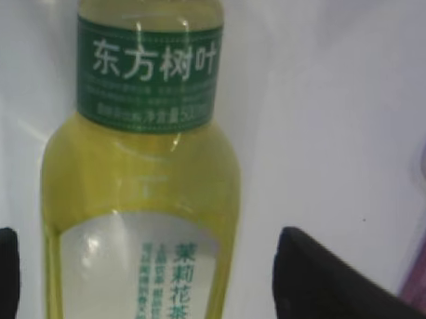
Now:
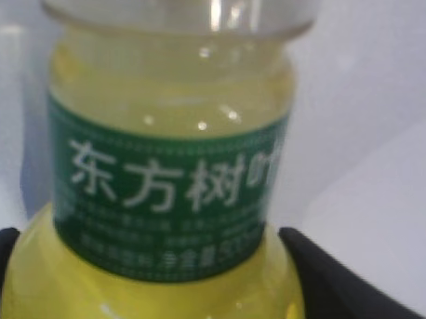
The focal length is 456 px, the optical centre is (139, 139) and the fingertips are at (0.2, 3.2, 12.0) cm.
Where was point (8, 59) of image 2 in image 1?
[47, 21]
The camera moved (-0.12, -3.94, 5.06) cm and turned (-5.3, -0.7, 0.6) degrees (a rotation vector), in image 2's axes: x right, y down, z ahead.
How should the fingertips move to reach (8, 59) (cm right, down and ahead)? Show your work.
In image 1: (47, 21)
Lens distortion: small
With the camera's turn undone = (47, 21) rotated by (5.3, 0.7, -0.6) degrees = (49, -24)
Shift in y = -24 - 59 = -83 px
Pixels from centre = -24 - 139 = -163 px
Depth = (focal length * move down - pixels from centre * move ahead) / shift = (456 * (-3.94) - (-163) * 5.06) / (-83) = (-1796.64 - (-824.78)) / (-83) = -971.86 / (-83) = 11.7 cm
Right of the camera = (x - centre x) * depth / focal length = (8 - 139) * 11.7 / 456 = -3.4 cm
Down from the camera = (y - centre y) * depth / focal length = (59 - 139) * 11.7 / 456 = -2.1 cm
Offset = (right, down, depth) - fingertips = (-3.4, -2.1, 11.7) - (0.2, 3.2, 12.0) = (-3.6, -5.3, -0.3) cm
Would the fingertips close on that exact spot? no
